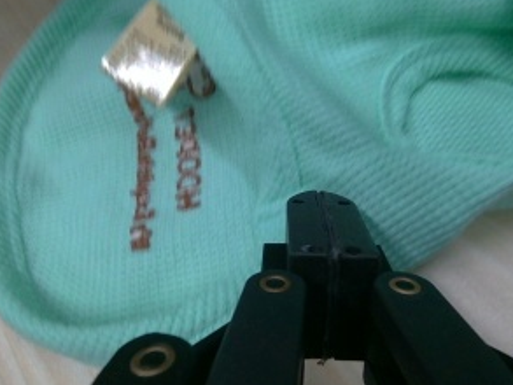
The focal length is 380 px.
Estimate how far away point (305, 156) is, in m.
0.103
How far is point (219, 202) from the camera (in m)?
0.120
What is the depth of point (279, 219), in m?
0.101
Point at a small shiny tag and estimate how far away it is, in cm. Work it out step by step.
Location: (149, 63)
Edge pixels: (126, 87), (177, 28)
Size in pixels = √((177 − 126)² + (87 − 28)²) = 78 px
Real size ≈ 2.9 cm
Distance from the camera = focal length × real size / size in pixels = 380 × 2.9 / 78 = 14.1 cm
